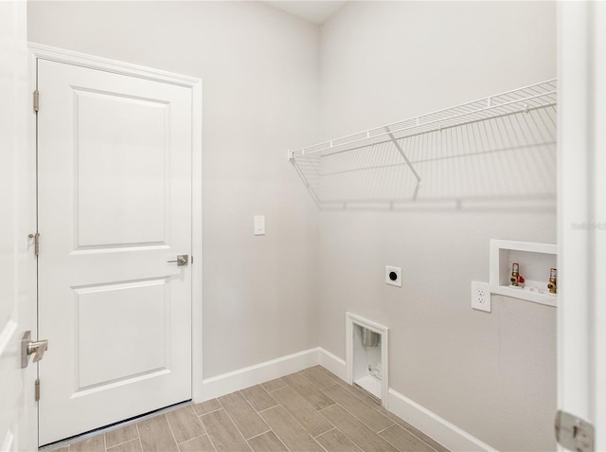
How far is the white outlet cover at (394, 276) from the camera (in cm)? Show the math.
Edges: (393, 266), (393, 285)
True size ≈ 12.2 cm
Size in the image = 285 − 266 = 19 px
Focal length ≈ 320 px
Depth = focal length × true size / size in the image = 320 × 12.2 / 19 = 205.5 cm
